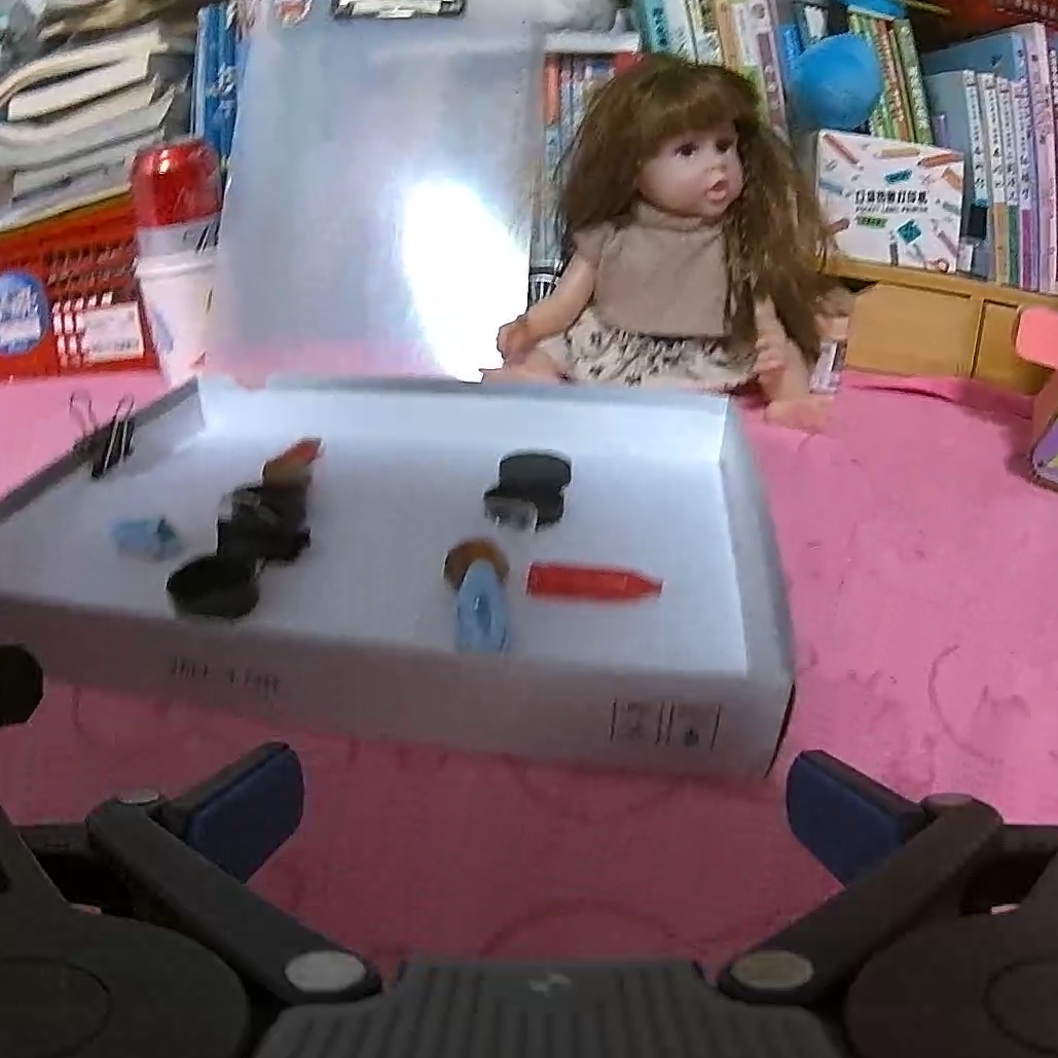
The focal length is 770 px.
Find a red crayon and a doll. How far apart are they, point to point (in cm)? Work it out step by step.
Red crayon: pixel (546, 577), depth ≈ 27.0 cm
Doll: pixel (694, 280), depth ≈ 45.3 cm
Difference in the image plane ≈ 20.5 cm
Depth difference = 45.3 − 27.0 = 18.3 cm
Total distance = √(difference in the image plane² + depth difference²) = √(20.5² + 18.3²) = 27.5 cm
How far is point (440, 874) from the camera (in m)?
0.17
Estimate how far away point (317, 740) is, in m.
0.20
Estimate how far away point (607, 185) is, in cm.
43.3
